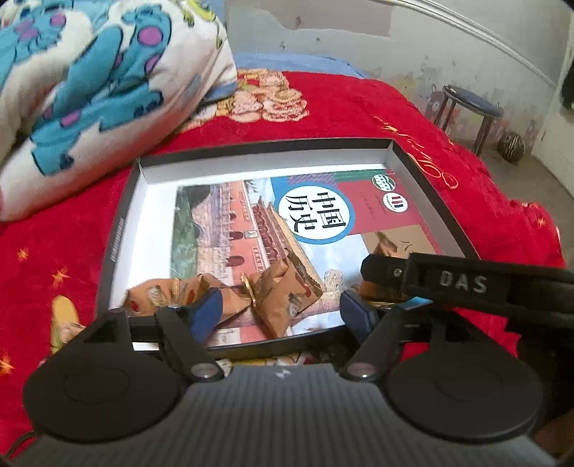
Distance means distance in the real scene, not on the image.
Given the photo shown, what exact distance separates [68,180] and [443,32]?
1564mm

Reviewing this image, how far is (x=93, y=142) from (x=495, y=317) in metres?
0.49

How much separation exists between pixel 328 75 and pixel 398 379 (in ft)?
2.26

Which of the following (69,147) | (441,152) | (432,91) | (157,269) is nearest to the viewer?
(157,269)

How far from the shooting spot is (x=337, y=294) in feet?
0.70

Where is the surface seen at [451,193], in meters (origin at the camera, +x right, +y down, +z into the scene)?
(0.231, -0.049, 0.313)

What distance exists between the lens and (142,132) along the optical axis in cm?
29.6

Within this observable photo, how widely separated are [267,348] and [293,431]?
124mm

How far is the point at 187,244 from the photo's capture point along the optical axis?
238 mm

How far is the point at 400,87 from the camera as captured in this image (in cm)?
111.9

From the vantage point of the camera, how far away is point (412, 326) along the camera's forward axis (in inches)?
3.36

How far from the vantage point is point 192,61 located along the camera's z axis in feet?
1.01

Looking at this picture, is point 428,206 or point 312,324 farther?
point 428,206

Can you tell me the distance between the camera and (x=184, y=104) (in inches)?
13.43

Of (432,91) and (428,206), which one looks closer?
(428,206)

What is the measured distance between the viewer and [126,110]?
264 millimetres

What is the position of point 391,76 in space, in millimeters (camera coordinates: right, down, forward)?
(522, -735, 1071)
